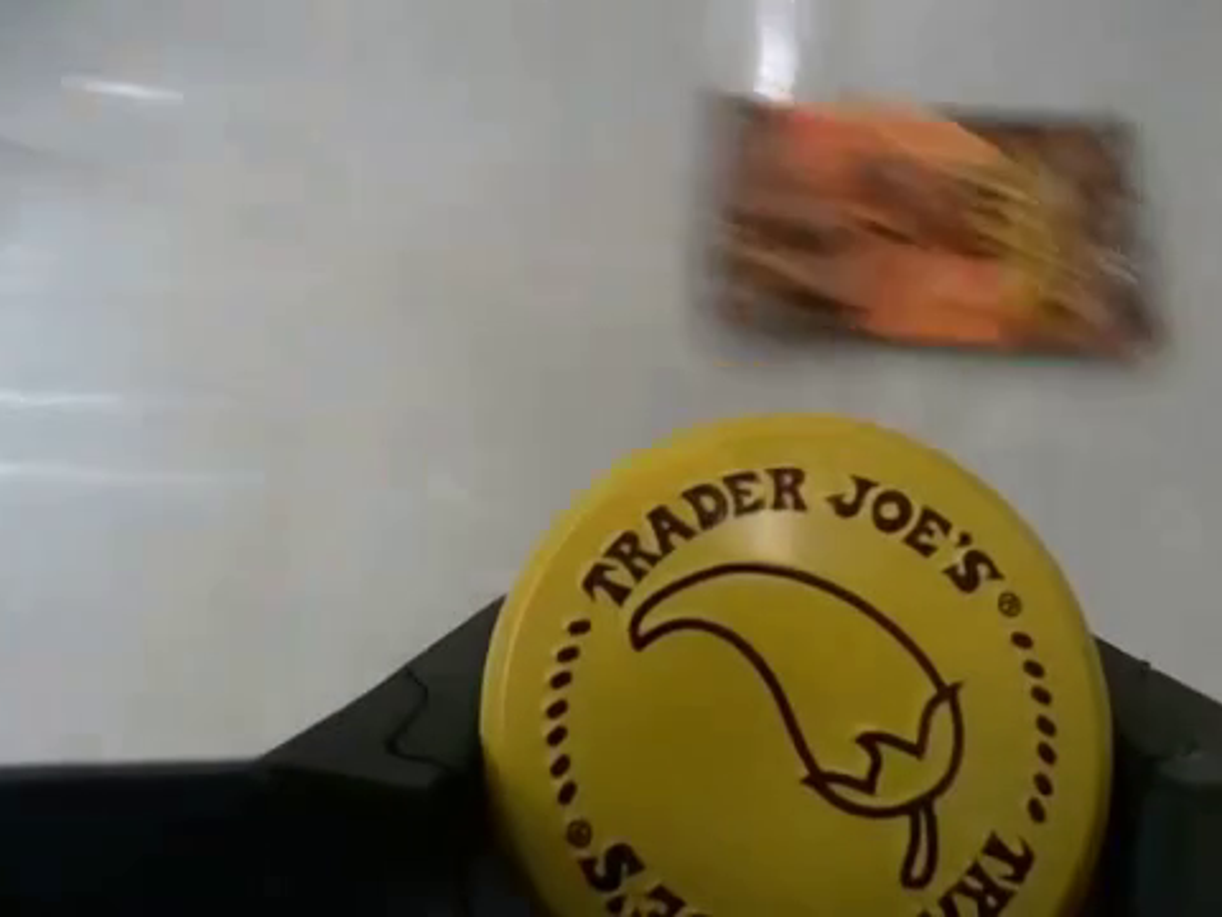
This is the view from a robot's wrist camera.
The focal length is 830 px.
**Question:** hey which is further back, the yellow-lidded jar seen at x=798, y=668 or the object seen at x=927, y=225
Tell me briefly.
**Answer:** The more distant is the object seen at x=927, y=225.

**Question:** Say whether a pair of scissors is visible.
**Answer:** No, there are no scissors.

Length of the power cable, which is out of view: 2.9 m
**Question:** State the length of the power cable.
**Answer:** 2.9 m

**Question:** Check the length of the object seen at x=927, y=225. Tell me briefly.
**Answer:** About 12.9 cm, I think.

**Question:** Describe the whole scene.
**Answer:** A round yellow lid printed with "Trader Joe's" and a chili pepper outline is held between dark gripper jaws at the bottom of the view. Behind it is a pale, slightly shiny surface with a blurry rectangular item in orange, yellow and dark brown near the upper right.

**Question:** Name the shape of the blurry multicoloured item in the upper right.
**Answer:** Roughly rectangular.

